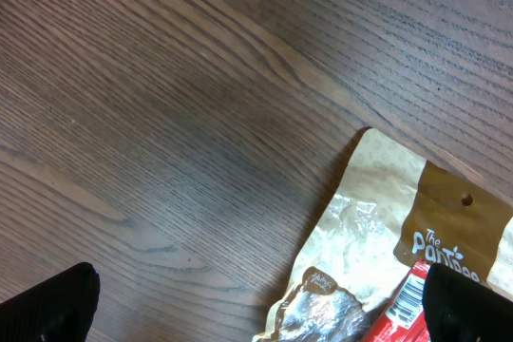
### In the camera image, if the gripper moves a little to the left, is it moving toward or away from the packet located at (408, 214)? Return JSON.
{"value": "away from"}

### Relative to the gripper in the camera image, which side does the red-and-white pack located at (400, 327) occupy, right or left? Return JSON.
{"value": "right"}

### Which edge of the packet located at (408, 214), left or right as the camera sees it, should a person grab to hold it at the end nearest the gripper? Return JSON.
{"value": "left"}

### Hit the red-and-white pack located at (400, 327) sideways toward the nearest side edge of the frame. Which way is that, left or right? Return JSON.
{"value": "right"}

